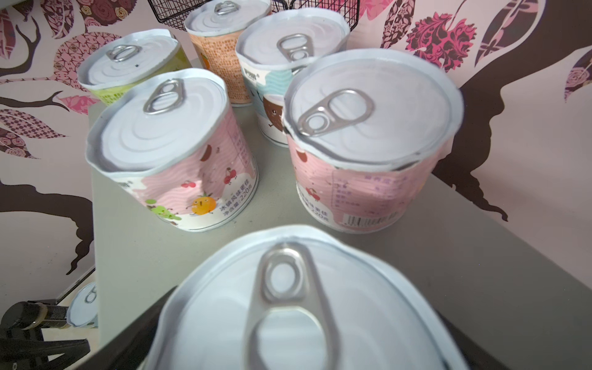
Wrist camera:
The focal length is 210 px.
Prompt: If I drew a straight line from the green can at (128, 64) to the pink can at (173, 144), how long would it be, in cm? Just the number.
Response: 10.3

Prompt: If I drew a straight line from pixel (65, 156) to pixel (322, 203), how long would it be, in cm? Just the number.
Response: 58.2

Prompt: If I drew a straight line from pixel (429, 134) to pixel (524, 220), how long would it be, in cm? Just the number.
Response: 50.0

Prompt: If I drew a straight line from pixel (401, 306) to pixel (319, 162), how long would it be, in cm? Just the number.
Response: 5.2

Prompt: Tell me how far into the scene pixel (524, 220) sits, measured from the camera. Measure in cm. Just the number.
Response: 38.3

